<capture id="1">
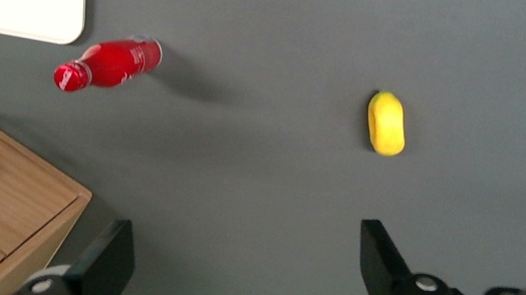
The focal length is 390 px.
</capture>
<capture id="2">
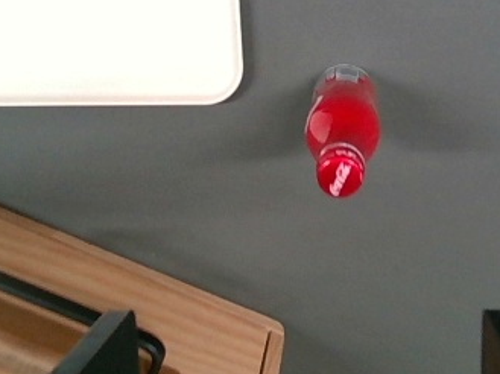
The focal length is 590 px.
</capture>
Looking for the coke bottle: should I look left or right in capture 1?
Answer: left
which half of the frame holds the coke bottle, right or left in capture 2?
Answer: right
